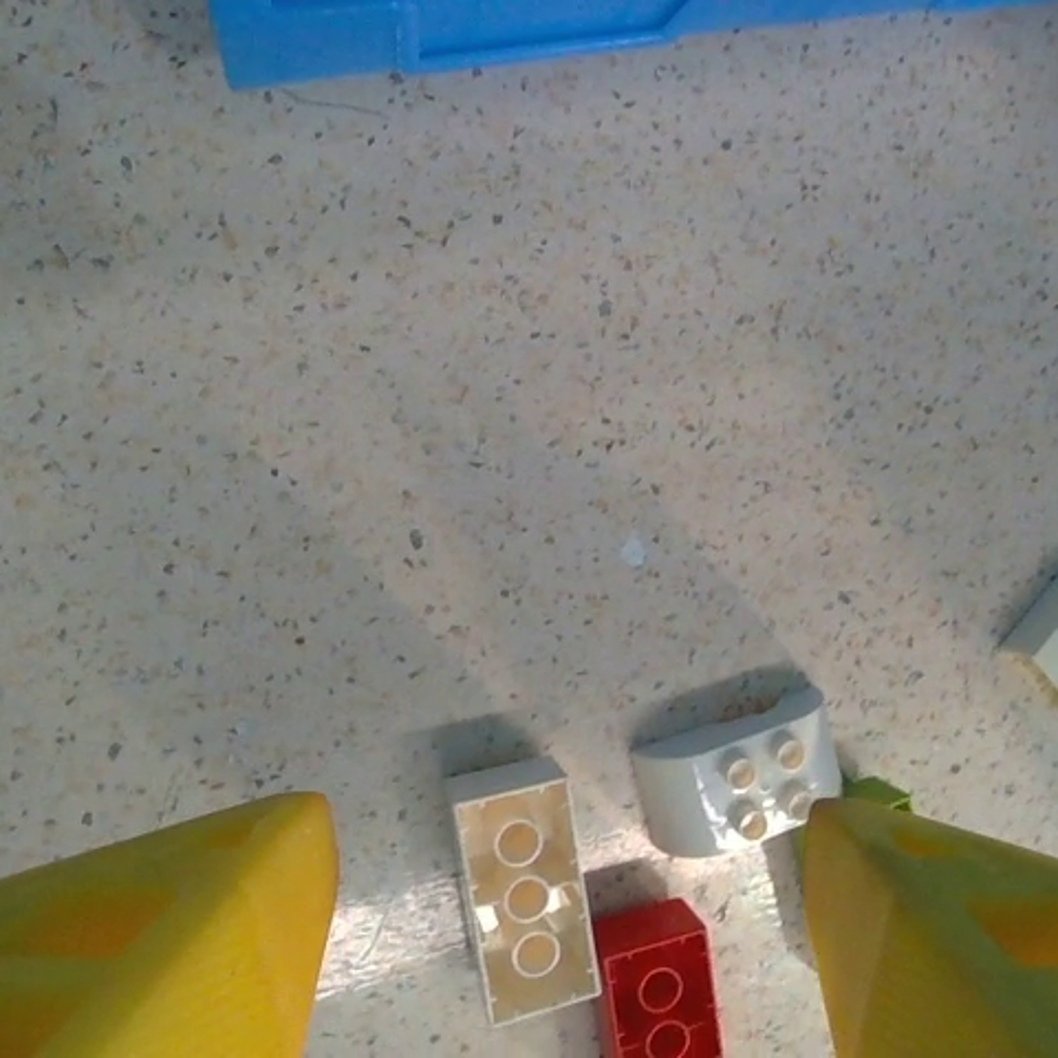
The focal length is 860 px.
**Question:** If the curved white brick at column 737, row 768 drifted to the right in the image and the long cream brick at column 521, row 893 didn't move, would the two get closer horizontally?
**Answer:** no

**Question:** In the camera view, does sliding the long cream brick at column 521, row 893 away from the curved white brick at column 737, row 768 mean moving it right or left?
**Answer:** left

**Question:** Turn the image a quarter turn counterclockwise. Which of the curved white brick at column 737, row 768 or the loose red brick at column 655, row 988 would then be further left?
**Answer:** the curved white brick

